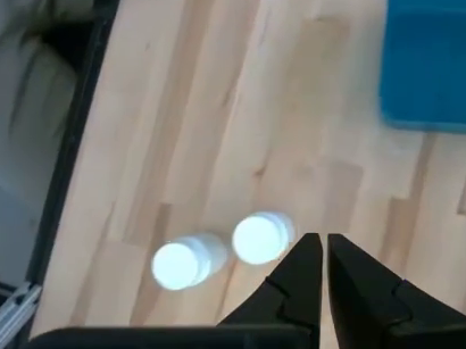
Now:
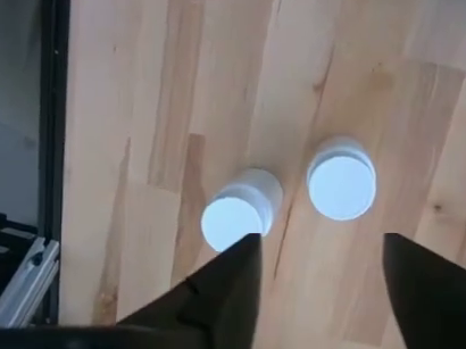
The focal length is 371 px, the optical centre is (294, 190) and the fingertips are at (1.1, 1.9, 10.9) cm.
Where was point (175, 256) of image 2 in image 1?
[137, 301]
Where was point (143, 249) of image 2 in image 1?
[110, 295]
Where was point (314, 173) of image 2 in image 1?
[239, 228]
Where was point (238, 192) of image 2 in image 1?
[185, 242]
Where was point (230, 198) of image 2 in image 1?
[177, 244]
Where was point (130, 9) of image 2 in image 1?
[132, 110]
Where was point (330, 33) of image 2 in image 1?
[268, 137]
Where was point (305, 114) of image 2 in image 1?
[247, 192]
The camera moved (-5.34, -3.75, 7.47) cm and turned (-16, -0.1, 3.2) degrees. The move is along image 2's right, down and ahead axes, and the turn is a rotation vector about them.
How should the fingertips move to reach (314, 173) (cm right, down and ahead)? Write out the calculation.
Same point in image 1: (239, 228)
Lens distortion: small
Without the rotation = (239, 228) rotated by (16, 0.1, -3.2) degrees = (238, 127)
Parallax in x = 238 - 314 = -76 px
Pixels from centre = 238 - 294 = -56 px
Depth = (focal length × move right - pixels from centre × move ahead) / parallax = (371 × (-5.34) - (-56) × 7.47) / (-76) = (-1981.14 - (-418.32)) / (-76) = -1562.82 / (-76) = 20.6 cm
Right of the camera = (x - centre x) × depth / focal length = (314 - 294) × 20.6 / 371 = 1.1 cm
Down from the camera = (y - centre y) × depth / focal length = (173 - 190) × 20.6 / 371 = -0.9 cm
From the fingertips = (right, down, depth) - fingertips = (1.1, -0.9, 20.6) - (1.1, 1.9, 10.9) = (0.0, -2.8, 9.7) cm
Between the fingers? no
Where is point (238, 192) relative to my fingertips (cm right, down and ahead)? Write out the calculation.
Same point in image 1: (185, 242)
Lens distortion: small
Without the rotation = (185, 242) rotated by (16, 0.1, -3.2) degrees = (186, 144)
Parallax in x = 186 - 238 = -52 px
Pixels from centre = 186 - 294 = -108 px
Depth = (focal length × move right - pixels from centre × move ahead) / parallax = (371 × (-5.34) - (-108) × 7.47) / (-52) = (-1981.14 - (-806.76)) / (-52) = -1174.38 / (-52) = 22.6 cm
Right of the camera = (x - centre x) × depth / focal length = (238 - 294) × 22.6 / 371 = -3.4 cm
Down from the camera = (y - centre y) × depth / focal length = (192 - 190) × 22.6 / 371 = 0.1 cm
From the fingertips = (right, down, depth) - fingertips = (-3.4, 0.1, 22.6) - (1.1, 1.9, 10.9) = (-4.5, -1.8, 11.7) cm
Between the fingers? no
